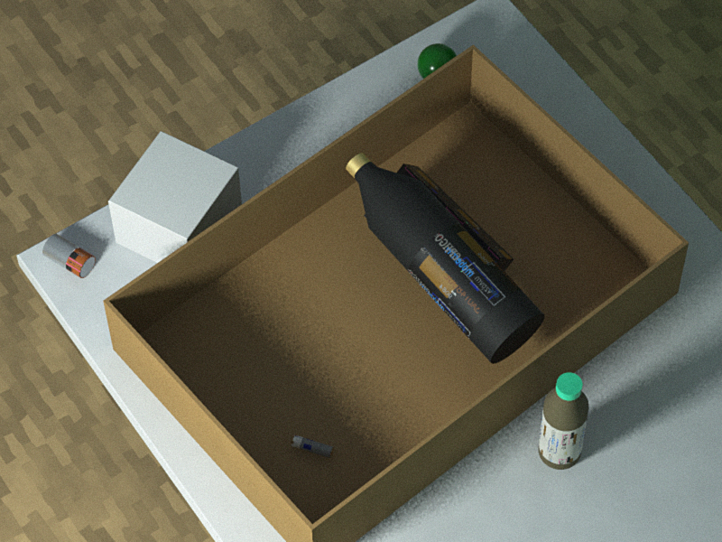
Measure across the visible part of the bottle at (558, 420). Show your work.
Physical size ≈ 5.1 cm
Opposite edges: (542, 418), (585, 424)
Size in pixels = √((585 - 542)² + (424 - 418)²) = 43 px
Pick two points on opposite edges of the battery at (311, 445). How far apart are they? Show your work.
Physical size ≈ 5.1 cm
Opposite edges: (293, 440), (332, 452)
Size in pixels = √((332 - 293)² + (452 - 440)²) = 41 px
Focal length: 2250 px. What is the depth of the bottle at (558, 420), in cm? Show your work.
Depth = focal length · physical size / size in pixels = 2250 · 5.1 / 43 = 266.9 cm
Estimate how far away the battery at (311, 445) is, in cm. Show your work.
Depth = focal length · physical size / size in pixels = 2250 · 5.1 / 41 = 279.9 cm
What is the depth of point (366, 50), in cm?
385.7
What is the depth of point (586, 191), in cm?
290.3
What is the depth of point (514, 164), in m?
2.97
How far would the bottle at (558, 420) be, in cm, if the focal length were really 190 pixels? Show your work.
Depth = focal length · physical size / size in pixels = 190 · 5.1 / 43 = 22.5 cm
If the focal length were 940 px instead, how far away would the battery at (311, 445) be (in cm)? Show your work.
Depth = focal length · physical size / size in pixels = 940 · 5.1 / 41 = 116.9 cm
